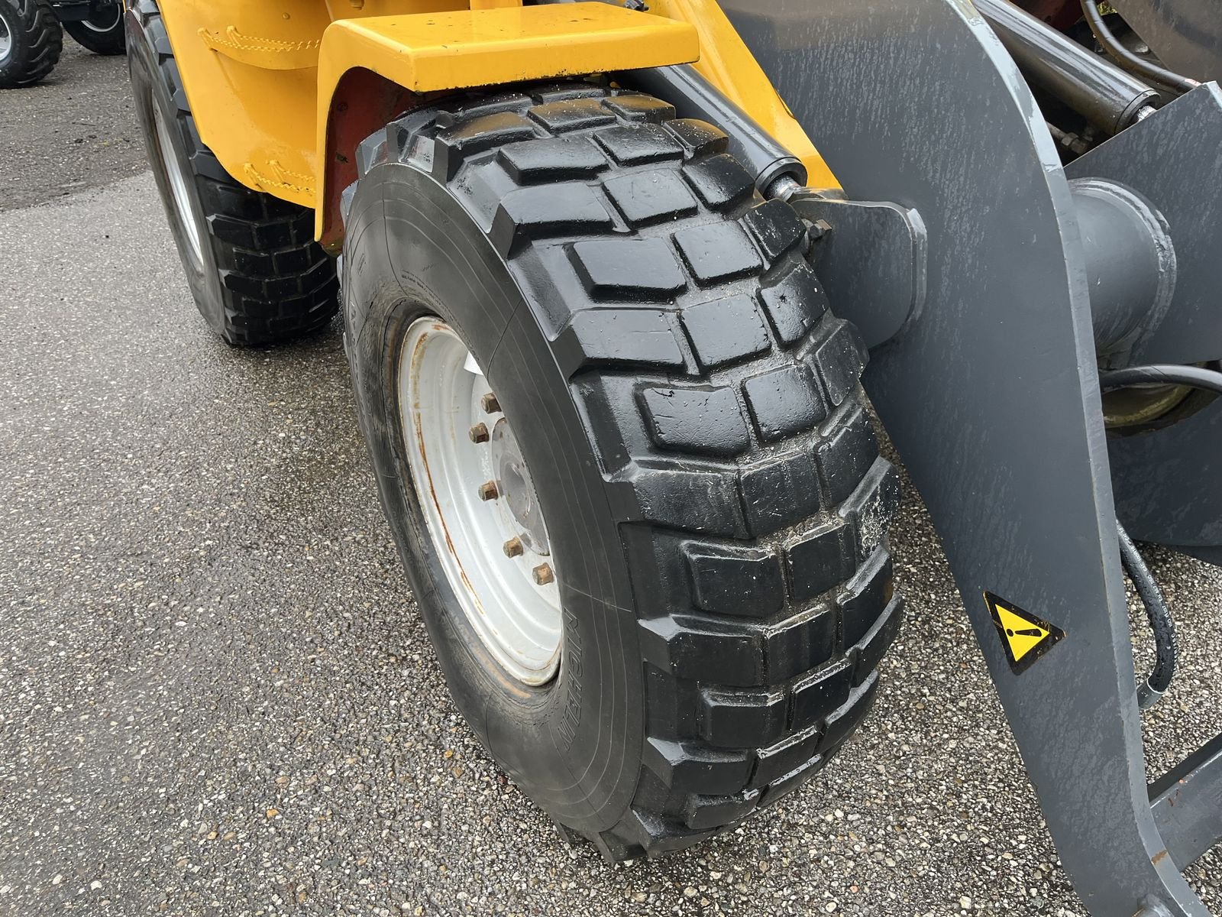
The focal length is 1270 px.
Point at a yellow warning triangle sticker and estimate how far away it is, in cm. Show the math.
Position in the image: (1022, 633)
Endpoints: (985, 593), (1042, 654)
Span in pixels = √((1042 − 985)² + (654 − 593)²) = 83 px
Real span ≈ 10.4 cm
Depth = focal length × real span / span in pixels = 1270 × 10.4 / 83 = 159.1 cm
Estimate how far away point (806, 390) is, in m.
1.45
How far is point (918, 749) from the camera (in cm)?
207.2
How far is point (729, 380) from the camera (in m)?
1.42
